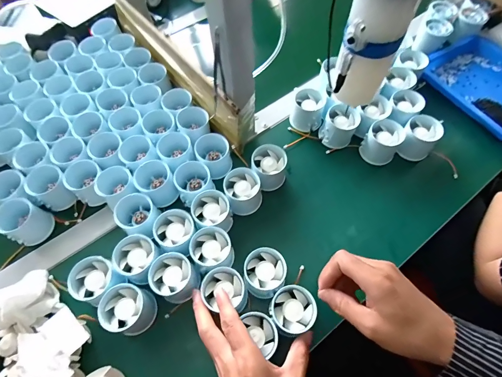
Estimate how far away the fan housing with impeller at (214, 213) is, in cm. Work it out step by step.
Opposite edges: (190, 213), (232, 213)
True span ~ 5.8 cm
Apparent span = 232 - 190 = 42 px
Focal length ~ 300 px
Distance = focal length * true span / apparent span = 300 * 5.8 / 42 = 41.4 cm
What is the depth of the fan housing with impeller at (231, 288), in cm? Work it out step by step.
Opposite edges: (200, 291), (247, 292)
True span ~ 6.0 cm
Apparent span = sqrt((247 - 200)**2 + (292 - 291)**2) = 47 px
Distance = focal length * true span / apparent span = 300 * 6.0 / 47 = 38.3 cm
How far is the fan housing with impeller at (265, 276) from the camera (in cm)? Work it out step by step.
Opposite edges: (265, 247), (265, 299)
True span ~ 6.7 cm
Apparent span = 299 - 247 = 52 px
Distance = focal length * true span / apparent span = 300 * 6.7 / 52 = 38.7 cm
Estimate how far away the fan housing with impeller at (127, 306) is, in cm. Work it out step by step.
Opposite edges: (97, 310), (157, 310)
True span ~ 7.4 cm
Apparent span = 157 - 97 = 60 px
Distance = focal length * true span / apparent span = 300 * 7.4 / 60 = 37.0 cm
